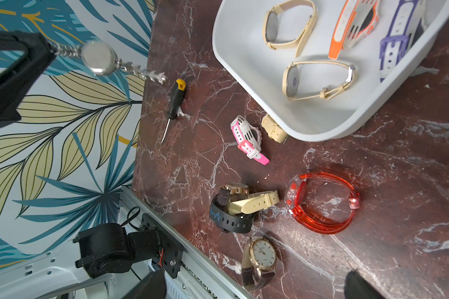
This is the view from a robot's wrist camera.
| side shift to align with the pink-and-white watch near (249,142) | left by 0.2 inches |
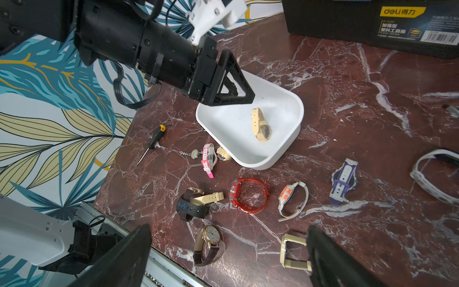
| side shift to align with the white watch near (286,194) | right by 4.0 inches |
